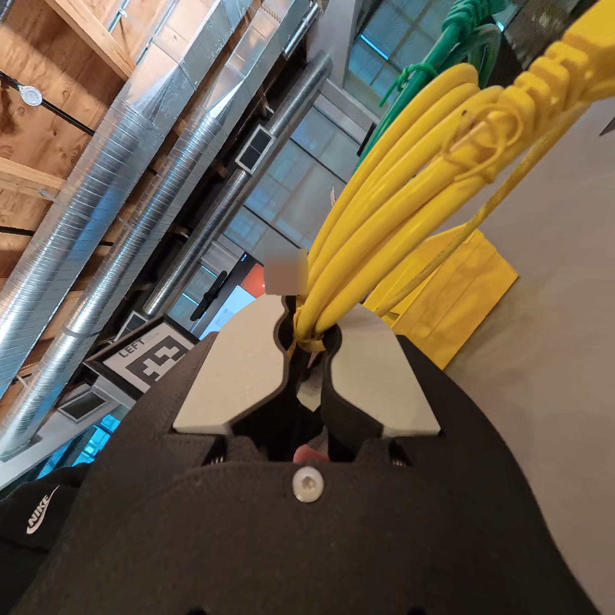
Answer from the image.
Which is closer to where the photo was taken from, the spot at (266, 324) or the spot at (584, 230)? The spot at (266, 324)
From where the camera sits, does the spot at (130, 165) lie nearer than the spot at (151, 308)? Yes
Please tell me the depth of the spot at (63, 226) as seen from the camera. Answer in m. Roughly 2.29 m
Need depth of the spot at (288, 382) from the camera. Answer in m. Roughly 0.08 m
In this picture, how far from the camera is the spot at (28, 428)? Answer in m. Roughly 3.47 m
